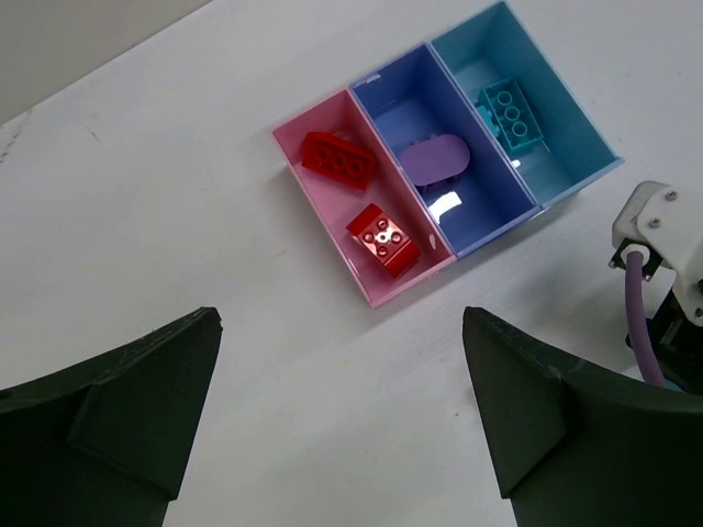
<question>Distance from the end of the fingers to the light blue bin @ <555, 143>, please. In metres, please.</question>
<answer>0.331m.</answer>
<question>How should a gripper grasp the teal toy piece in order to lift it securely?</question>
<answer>By its opposite sides</answer>
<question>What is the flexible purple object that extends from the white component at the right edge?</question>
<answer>A cable or tube</answer>
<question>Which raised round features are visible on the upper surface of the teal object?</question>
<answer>Studs</answer>
